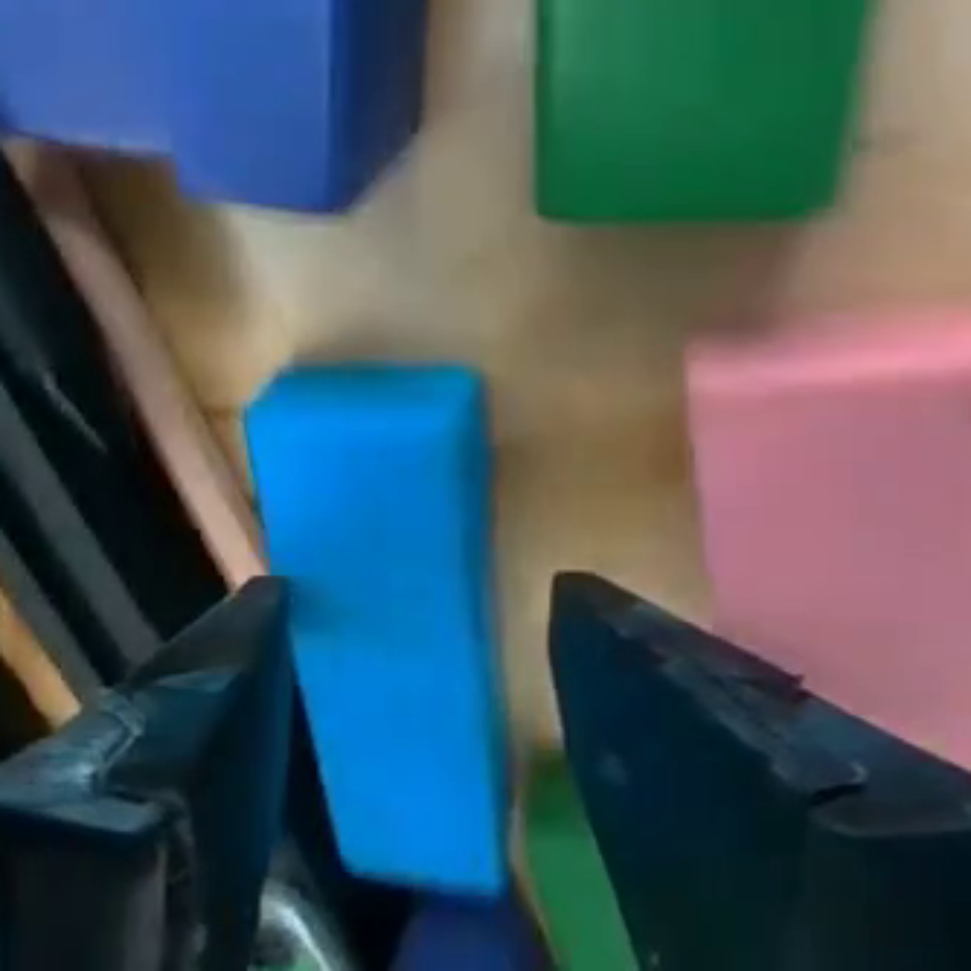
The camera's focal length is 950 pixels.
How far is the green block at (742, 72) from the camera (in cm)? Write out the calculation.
True size ≈ 2.4 cm
Edges: (536, 72), (859, 72)
Size in the image = 859 - 536 = 323 px
Depth = focal length · true size / size in the image = 950 · 2.4 / 323 = 7.1 cm
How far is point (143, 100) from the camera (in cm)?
8.0
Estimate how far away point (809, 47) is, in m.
0.069
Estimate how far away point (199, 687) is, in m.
0.075
